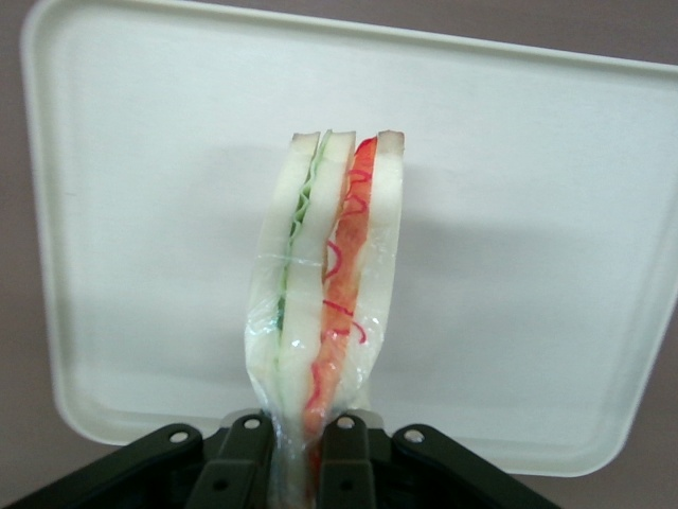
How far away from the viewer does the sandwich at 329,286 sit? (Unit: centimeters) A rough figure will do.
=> Around 13 cm
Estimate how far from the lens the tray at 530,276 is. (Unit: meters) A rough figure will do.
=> Around 0.25 m
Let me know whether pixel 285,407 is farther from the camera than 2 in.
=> Yes
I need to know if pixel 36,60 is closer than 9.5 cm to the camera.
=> No
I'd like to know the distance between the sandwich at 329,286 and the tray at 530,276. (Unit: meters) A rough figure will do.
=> Around 0.17 m
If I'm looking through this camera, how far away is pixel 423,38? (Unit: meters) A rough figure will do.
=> Around 0.21 m
